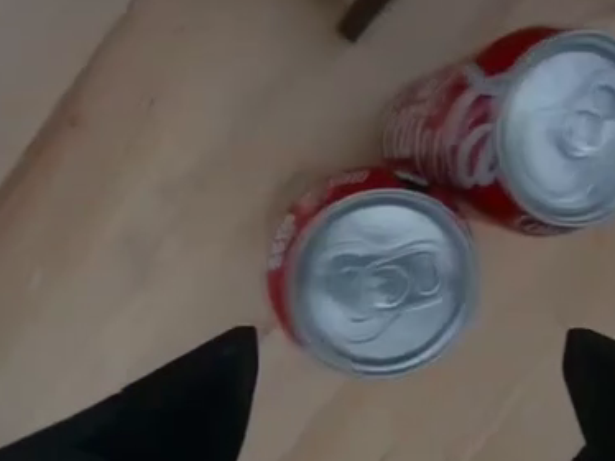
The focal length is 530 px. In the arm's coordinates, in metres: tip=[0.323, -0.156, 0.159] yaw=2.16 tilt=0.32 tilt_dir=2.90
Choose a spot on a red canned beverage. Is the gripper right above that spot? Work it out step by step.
Red canned beverage: pixel (525, 127)
Where the gripper would land: (363, 305)
Gap right in the image: about 0.047 m
Gap up in the image: about 0.052 m
Image right, in the arm's axes = (cos(yaw), sin(yaw)) = (cos(2.16), sin(2.16)) = (-0.556, 0.831)
Image up, in the arm's axes = (-sin(yaw), cos(yaw)) = (-0.831, -0.556)
Move = gap right * image right + gap up * image up = 0.047 * (-0.556, 0.831) + 0.052 * (-0.831, -0.556) = (-0.069, 0.010) m
Goal = tip + move = (0.323, -0.156) + (-0.069, 0.010) = (0.254, -0.146) m
Distance to move = sqrt((-0.069)^2 + 0.010^2) = 0.070 m
Lined up (within 0.02 m)? 0.070 >= 0.02, so no
